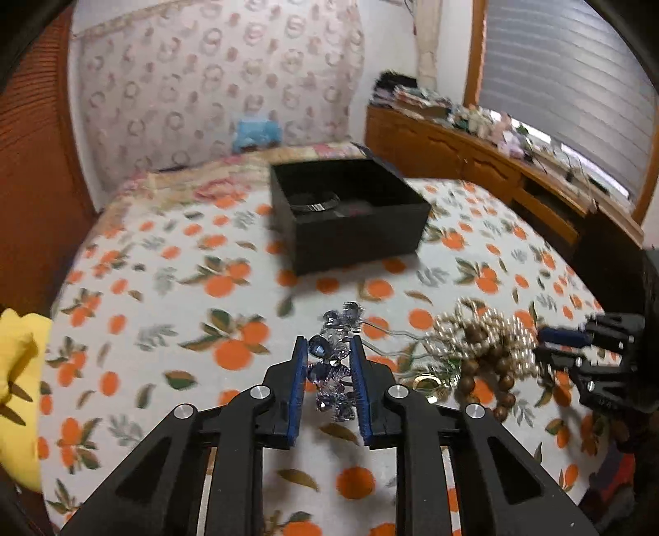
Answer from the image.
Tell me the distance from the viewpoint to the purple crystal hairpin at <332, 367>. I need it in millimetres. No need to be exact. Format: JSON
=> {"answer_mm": 119}
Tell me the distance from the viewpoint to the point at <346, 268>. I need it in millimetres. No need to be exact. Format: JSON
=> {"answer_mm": 225}
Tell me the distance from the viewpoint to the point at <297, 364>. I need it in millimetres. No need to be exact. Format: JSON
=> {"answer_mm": 98}
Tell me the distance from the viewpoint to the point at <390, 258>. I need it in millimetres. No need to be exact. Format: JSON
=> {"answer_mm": 238}
